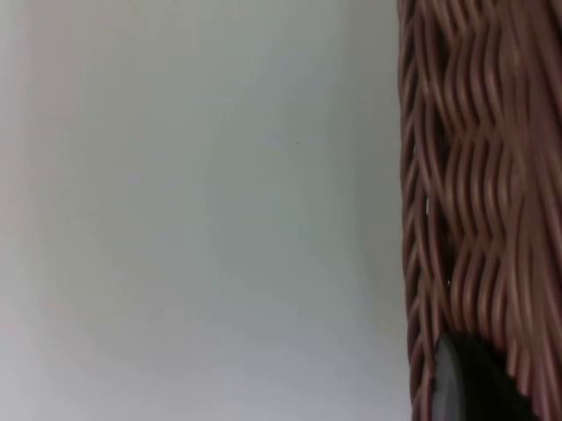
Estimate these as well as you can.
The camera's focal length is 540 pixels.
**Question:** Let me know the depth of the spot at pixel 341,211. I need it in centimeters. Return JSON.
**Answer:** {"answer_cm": 30.5}

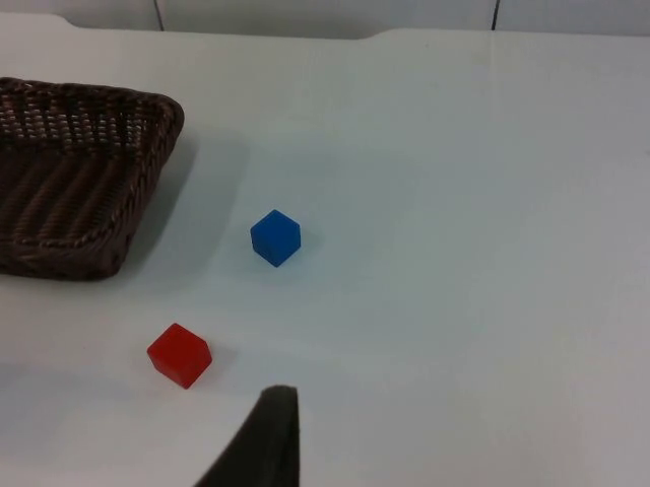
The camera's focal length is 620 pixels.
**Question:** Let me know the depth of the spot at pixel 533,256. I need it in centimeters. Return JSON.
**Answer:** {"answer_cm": 50.9}

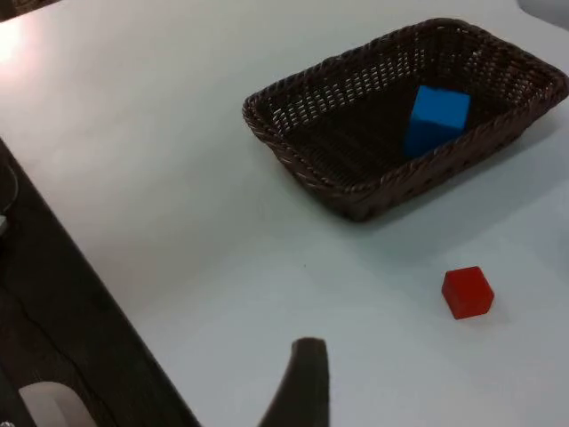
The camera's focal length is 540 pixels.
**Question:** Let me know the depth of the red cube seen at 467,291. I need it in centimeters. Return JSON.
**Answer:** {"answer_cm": 43.2}

